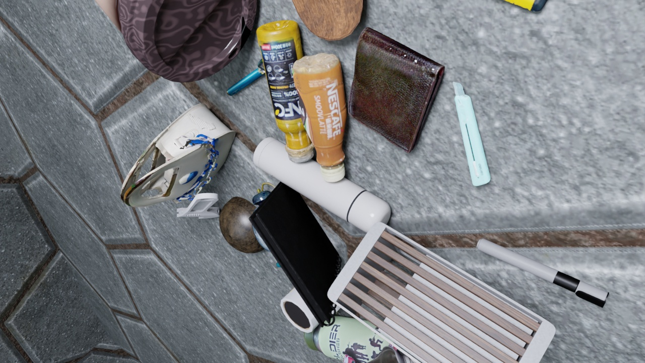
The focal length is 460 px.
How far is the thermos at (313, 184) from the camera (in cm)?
67.0
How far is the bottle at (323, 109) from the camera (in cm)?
59.2
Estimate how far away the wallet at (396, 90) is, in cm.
52.2
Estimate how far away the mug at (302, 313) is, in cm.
81.2
